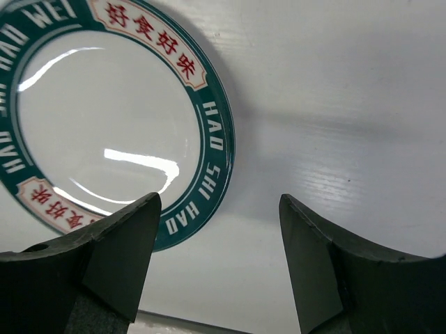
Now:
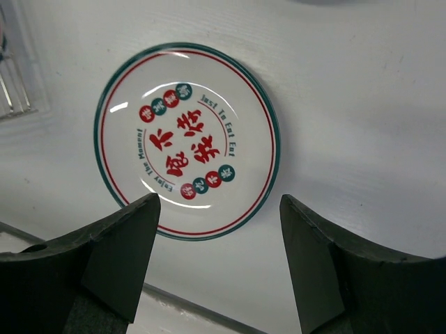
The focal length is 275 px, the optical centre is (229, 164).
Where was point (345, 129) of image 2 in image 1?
[317, 80]
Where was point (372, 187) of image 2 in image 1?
[359, 152]
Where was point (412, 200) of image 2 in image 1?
[410, 161]
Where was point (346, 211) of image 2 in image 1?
[330, 186]
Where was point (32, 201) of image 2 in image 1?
out of view
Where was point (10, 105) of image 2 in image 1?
out of view
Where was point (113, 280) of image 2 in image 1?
on the gripper
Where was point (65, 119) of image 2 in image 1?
out of view
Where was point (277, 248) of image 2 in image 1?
[251, 241]
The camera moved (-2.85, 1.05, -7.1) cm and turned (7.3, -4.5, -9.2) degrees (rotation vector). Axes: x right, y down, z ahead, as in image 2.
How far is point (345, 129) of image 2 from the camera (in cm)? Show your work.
Match in image 1: (317, 80)
Lens distortion: small
With the camera's turn undone = (317, 80) rotated by (-7.3, 4.5, 9.2) degrees = (348, 132)
Shift in x = 348 - 345 = 3 px, too small to triangulate
Estimated depth ≈ 26.0 cm
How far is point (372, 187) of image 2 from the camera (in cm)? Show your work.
Match in image 1: (359, 152)
Lens distortion: small
With the camera's turn undone = (359, 152) rotated by (-7.3, 4.5, 9.2) degrees = (385, 211)
Shift in y = 211 - 187 = 24 px
Pixels from centre = 211 - 164 = 47 px
Depth = (focal length · move down - pixels from centre · move ahead) / shift = (275 · 1.05 - 47 · (-7.1)) / 24 = (288.75 - (-333.7)) / 24 = 622.45 / 24 = 25.9 cm
